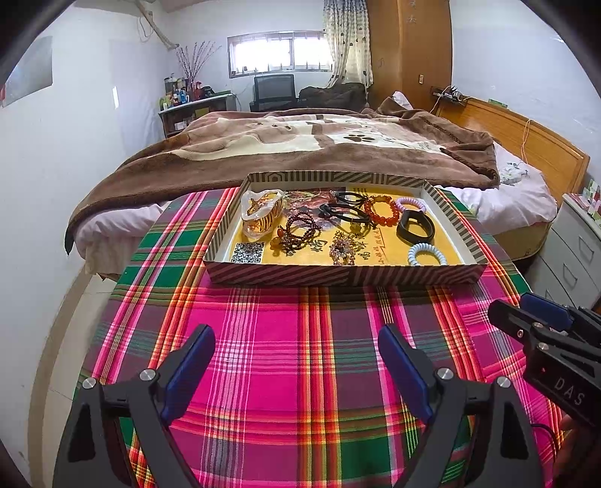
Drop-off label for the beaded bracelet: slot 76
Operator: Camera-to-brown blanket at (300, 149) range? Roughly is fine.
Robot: In camera coordinates, the brown blanket at (300, 149) has a depth of 71 centimetres.
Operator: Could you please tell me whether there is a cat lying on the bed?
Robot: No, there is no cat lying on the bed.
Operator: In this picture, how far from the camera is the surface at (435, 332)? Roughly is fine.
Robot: The z-distance from the camera to the surface at (435, 332) is 19 centimetres.
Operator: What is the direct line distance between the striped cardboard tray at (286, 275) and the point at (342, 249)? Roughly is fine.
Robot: Straight-line distance, the striped cardboard tray at (286, 275) to the point at (342, 249): 9 centimetres.
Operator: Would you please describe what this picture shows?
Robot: A bedroom seen from a gripper's camera, with a shallow box of bracelets and hair ties on a plaid cloth in front of a bed with a brown blanket.
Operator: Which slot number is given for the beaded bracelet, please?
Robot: Slot 76
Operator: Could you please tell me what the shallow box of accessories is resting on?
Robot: The shallow box is resting on a colourful plaid cloth.
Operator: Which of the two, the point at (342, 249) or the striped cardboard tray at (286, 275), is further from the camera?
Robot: Between the striped cardboard tray at (286, 275) and the point at (342, 249), the one that lies farther from the camera is the point at (342, 249).
